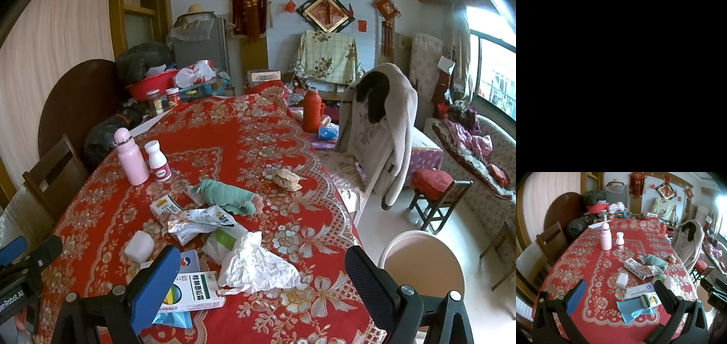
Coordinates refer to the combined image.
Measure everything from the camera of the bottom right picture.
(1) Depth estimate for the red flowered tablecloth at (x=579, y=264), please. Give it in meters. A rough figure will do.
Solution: That's 0.41 meters.
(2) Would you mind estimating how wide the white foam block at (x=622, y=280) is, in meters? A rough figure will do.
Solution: Roughly 0.04 meters.
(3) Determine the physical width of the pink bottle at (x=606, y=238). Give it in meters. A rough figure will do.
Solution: Looks like 0.07 meters.
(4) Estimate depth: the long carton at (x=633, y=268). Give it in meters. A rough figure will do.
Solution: I'd say 0.35 meters.
